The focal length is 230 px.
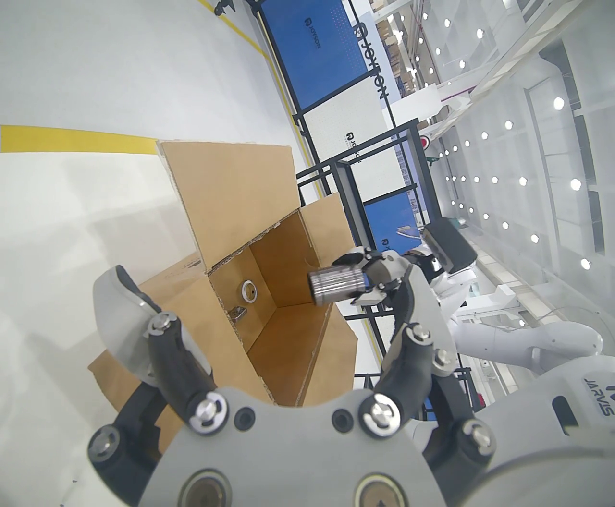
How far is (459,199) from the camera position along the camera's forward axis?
5548 mm

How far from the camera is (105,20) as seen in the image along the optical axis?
1.031 m

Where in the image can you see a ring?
[248, 290]

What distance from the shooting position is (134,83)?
1.117 meters

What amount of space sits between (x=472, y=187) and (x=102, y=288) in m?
6.929

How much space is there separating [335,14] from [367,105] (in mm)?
1112

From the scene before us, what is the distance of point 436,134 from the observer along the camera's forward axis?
4744 mm

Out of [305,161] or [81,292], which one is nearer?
[81,292]

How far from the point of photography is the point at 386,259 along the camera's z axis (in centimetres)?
35.1

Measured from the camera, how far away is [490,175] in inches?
183.13

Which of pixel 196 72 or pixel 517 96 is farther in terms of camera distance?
pixel 517 96

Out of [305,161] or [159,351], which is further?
[305,161]

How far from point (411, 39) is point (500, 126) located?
2.360 m

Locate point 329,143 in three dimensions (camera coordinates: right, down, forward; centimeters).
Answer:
(47.0, -150.4, 299.9)

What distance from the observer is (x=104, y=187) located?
0.307 m

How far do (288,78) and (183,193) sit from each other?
11.922 feet

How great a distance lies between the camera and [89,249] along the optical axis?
27.7 centimetres

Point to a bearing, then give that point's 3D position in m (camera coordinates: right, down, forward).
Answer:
(333, 286), at (0.055, 0.041, 0.321)

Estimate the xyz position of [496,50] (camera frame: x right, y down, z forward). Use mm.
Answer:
(3147, -3225, 3173)
